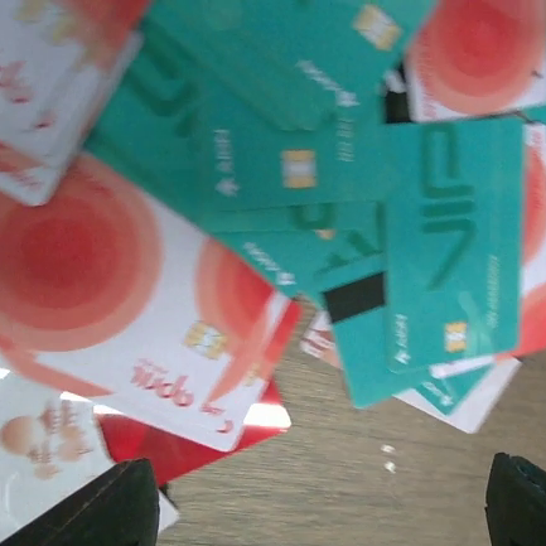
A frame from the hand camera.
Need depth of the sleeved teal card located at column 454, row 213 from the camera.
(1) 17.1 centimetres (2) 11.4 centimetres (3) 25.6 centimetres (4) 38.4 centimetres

1

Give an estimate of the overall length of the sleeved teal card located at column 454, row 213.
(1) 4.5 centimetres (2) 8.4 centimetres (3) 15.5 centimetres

2

